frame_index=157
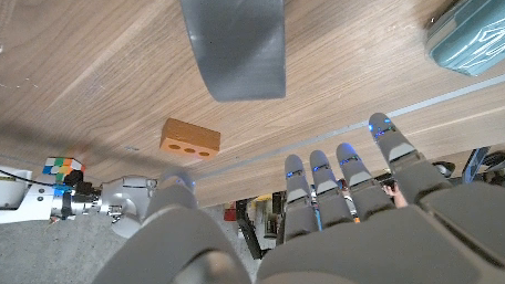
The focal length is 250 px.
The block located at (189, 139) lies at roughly 0.463 m from the camera.
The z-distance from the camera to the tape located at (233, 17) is 0.130 m.
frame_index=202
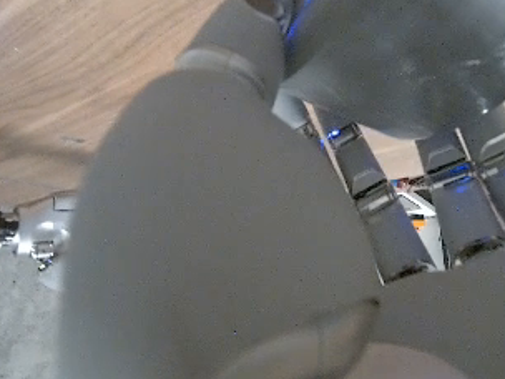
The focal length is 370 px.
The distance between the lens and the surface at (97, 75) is 0.388 m.
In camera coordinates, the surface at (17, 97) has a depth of 0.439 m.
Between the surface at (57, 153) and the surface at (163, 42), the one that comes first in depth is the surface at (163, 42).
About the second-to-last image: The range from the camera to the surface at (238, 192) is 0.850 m.
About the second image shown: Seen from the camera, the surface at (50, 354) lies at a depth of 0.976 m.
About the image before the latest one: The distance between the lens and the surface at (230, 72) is 0.151 m.
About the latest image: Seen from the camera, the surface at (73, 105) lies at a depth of 0.452 m.
